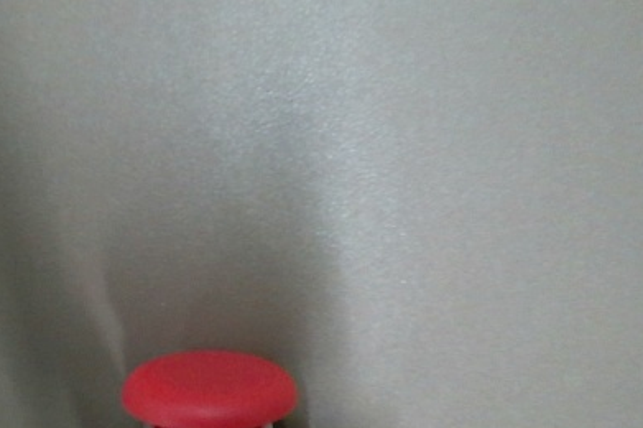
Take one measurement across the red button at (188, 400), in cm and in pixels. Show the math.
Real size ≈ 3.8 cm
Edges: (122, 400), (296, 400)
Size in pixels = 296 - 122 = 174 px
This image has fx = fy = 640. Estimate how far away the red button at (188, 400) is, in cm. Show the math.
Distance = focal length * real size / size in pixels = 640 * 3.8 / 174 = 14.0 cm
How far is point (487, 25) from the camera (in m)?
0.156
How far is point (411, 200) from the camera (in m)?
0.159
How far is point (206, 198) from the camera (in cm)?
15.6
